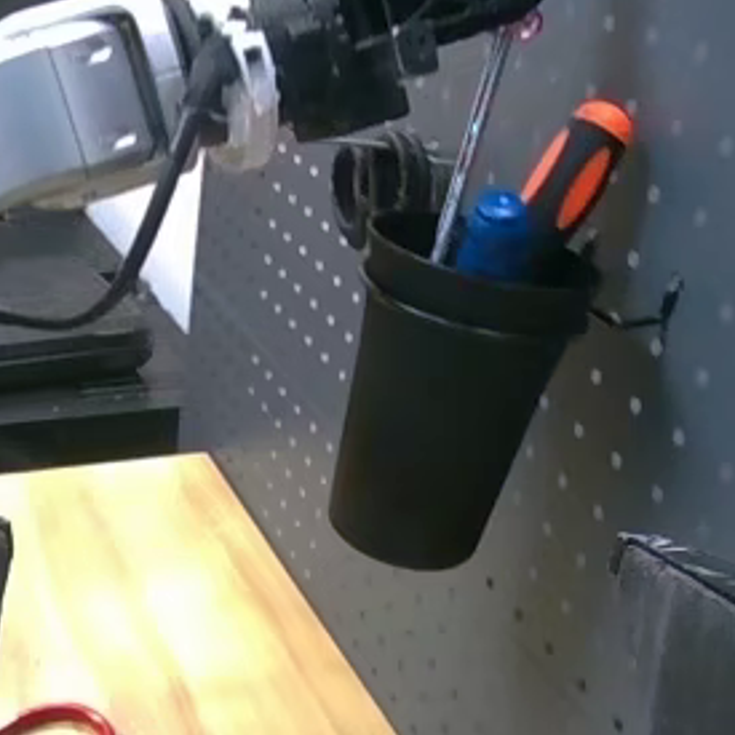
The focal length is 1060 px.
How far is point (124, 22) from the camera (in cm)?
31.4
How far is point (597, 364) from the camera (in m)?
0.415
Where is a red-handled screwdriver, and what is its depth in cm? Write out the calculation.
Pixel: (573, 172)
Edge pixels: (536, 166), (597, 204)
Span in pixels = √((597 - 536)² + (204 - 166)²) = 72 px
Real span ≈ 2.5 cm
Depth = focal length · real span / span in pixels = 1060 · 2.5 / 72 = 36.8 cm
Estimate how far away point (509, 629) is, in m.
0.491
